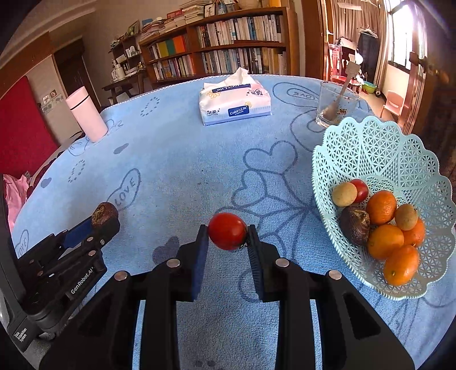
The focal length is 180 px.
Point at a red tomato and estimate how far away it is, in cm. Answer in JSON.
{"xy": [227, 230], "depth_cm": 11.0}
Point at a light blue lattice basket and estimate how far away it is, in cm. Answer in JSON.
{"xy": [371, 150], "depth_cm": 17.3}
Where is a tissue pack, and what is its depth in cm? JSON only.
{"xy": [239, 96], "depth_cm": 27.4}
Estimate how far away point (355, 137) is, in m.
0.174
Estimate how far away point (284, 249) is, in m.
0.151
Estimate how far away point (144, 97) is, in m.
0.427
